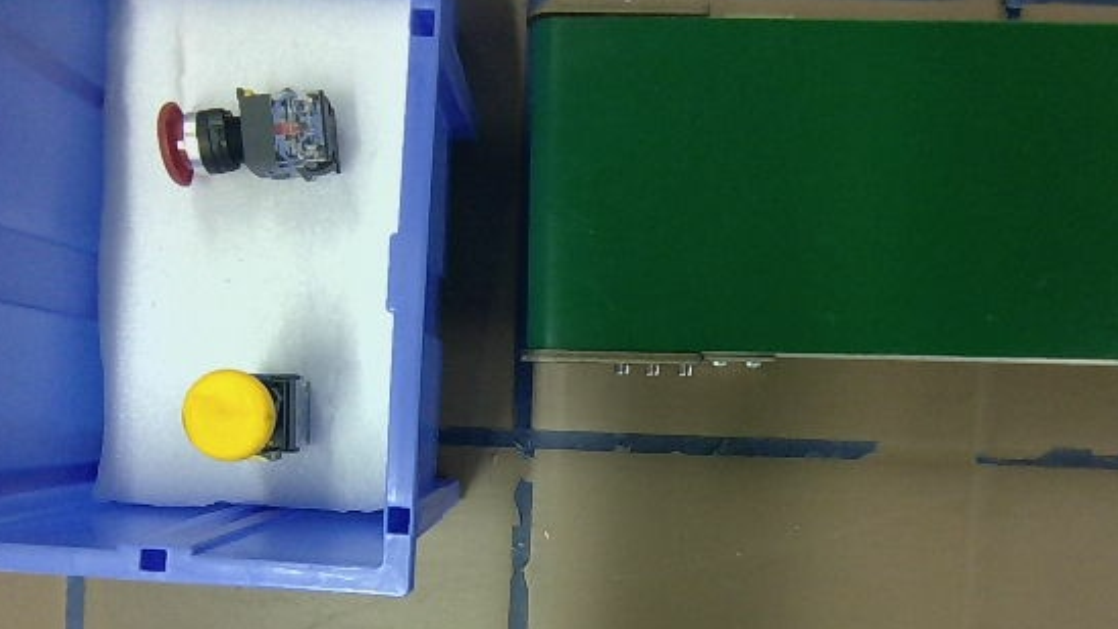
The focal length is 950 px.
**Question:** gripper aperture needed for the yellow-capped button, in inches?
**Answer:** 1.5in

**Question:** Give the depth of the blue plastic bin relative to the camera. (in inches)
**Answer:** 16.1in

